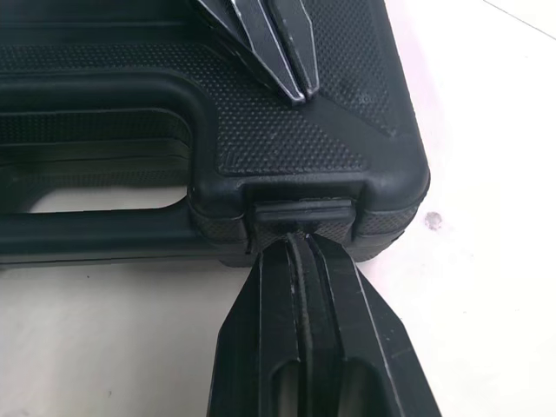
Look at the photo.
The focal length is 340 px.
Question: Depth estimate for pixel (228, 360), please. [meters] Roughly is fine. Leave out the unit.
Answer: 0.06

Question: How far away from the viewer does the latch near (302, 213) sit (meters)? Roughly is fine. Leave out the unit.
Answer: 0.09

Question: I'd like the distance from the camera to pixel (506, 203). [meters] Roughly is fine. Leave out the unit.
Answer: 0.14

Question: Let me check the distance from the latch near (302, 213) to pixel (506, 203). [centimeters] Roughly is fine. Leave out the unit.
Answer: 10

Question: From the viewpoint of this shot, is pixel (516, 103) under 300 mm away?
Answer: yes

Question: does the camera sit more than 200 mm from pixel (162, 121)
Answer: no

